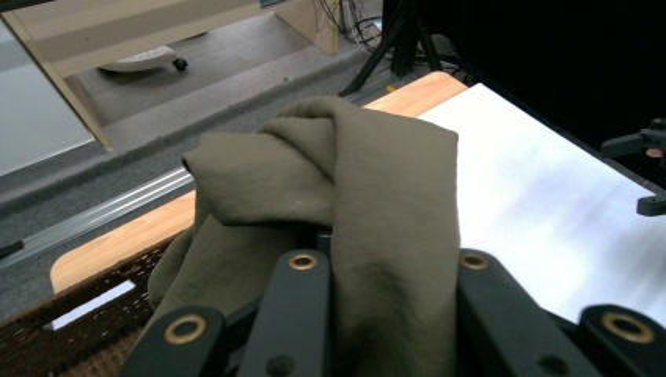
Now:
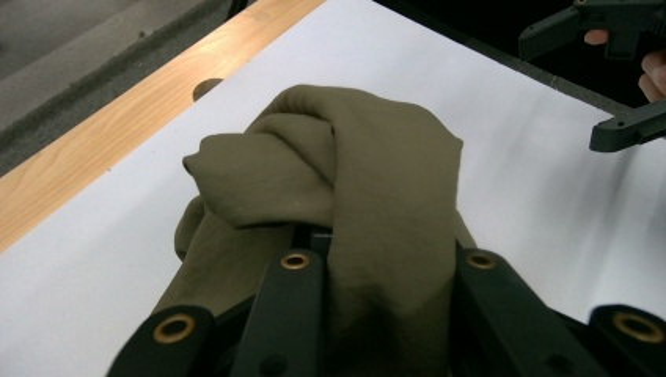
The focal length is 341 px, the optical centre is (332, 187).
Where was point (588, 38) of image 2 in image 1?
[649, 153]
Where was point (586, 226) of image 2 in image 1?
[639, 279]
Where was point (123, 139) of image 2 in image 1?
hidden
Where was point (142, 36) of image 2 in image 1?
[285, 80]
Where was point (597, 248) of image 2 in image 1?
[646, 296]
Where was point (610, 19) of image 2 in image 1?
[662, 144]
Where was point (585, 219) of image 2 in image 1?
[639, 274]
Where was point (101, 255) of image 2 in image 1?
hidden
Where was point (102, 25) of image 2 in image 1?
[259, 68]
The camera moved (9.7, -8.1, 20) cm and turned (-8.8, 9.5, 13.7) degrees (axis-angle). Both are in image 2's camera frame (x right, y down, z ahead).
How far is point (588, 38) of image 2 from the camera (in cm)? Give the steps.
Match in image 1: (649, 153)
Lens distortion: small
Without the rotation = (649, 153) rotated by (8.8, -9.5, -13.7) degrees = (547, 44)
Parallax in x = 547 - 588 = -41 px
Pixels from centre = 547 - 332 = 215 px
Depth = (focal length * move right - pixels from centre * move ahead) / parallax = (341 * 9.7 - 215 * 20) / (-41) = (3307.7 - 4300) / (-41) = -992.3 / (-41) = 24.2 cm
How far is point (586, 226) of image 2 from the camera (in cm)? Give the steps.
Match in image 1: (639, 279)
Lens distortion: small
Without the rotation = (639, 279) rotated by (8.8, -9.5, -13.7) degrees = (552, 159)
Parallax in y = 159 - 226 = -67 px
Pixels from centre = 159 - 187 = -28 px
Depth = (focal length * move down - pixels from centre * move ahead) / parallax = (341 * (-8.1) - (-28) * 20) / (-67) = (-2762.1 - (-560)) / (-67) = -2202.1 / (-67) = 32.9 cm
